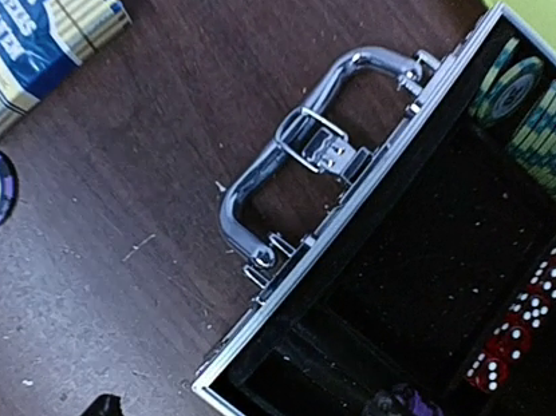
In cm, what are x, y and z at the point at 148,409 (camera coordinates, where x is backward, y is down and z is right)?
(-18.7, 9.3, -5.7)

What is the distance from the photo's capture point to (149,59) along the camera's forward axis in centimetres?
19.1

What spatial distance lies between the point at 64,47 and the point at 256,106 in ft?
0.29

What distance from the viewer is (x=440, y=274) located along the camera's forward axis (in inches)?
7.64

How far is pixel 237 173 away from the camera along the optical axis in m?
0.19

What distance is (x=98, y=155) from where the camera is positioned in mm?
188

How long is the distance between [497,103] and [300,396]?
0.470 feet

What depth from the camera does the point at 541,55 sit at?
170 mm

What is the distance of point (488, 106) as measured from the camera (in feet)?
0.56

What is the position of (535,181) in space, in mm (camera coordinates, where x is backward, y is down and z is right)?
(-181, -10, 115)

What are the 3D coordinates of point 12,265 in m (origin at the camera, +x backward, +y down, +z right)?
(-0.184, 0.028, -0.121)

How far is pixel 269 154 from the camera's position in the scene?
7.30 inches

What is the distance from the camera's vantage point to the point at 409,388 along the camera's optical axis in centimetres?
17.3

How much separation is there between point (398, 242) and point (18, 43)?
0.19 m

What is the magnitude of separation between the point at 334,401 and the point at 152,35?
0.18 m

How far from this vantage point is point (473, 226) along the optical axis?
0.642ft

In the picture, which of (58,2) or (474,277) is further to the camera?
(474,277)

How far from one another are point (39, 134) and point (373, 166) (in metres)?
0.15

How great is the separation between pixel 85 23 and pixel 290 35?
0.300 feet
